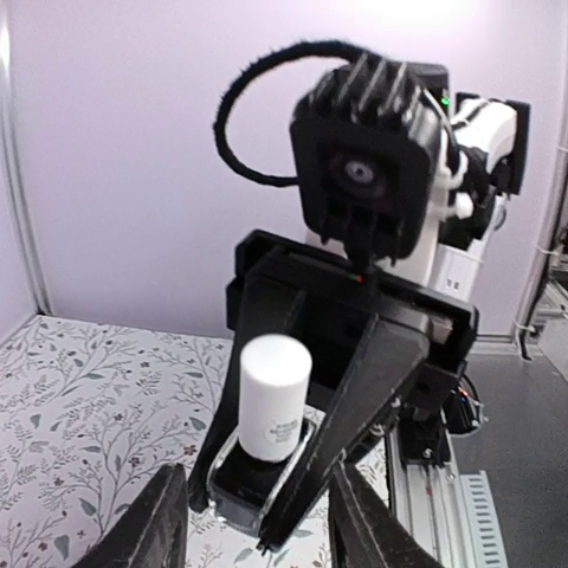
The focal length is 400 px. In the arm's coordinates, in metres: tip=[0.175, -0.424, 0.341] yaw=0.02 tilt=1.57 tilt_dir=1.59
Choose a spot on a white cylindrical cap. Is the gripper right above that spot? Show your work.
White cylindrical cap: pixel (275, 361)
Going straight down, the gripper lands at: (258, 482)
Error right in the picture ≈ 0.003 m
Error up in the picture ≈ 0.008 m
Picture right, in the arm's axes = (cos(yaw), sin(yaw)) = (cos(0.02), sin(0.02)) = (1.000, 0.020)
Picture up, in the arm's axes = (-sin(yaw), cos(yaw)) = (-0.020, 1.000)
Move = error right · picture right + error up · picture up = 0.003 · (1.000, 0.020) + 0.008 · (-0.020, 1.000) = (0.003, 0.008) m
Target = tip + move = (0.175, -0.424) + (0.003, 0.008) = (0.178, -0.416) m
Length of the move = √(0.003² + 0.008²) = 0.009 m
Lined up (within 0.02 m)? 0.009 < 0.02, so yes
